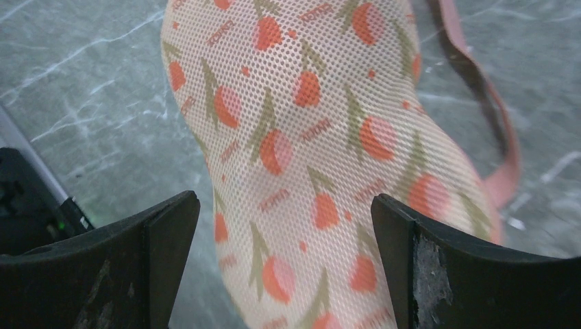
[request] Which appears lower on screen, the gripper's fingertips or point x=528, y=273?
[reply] Point x=528, y=273.
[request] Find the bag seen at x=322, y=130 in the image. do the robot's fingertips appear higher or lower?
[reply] Lower.
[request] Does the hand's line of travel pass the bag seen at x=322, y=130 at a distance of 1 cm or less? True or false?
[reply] False.
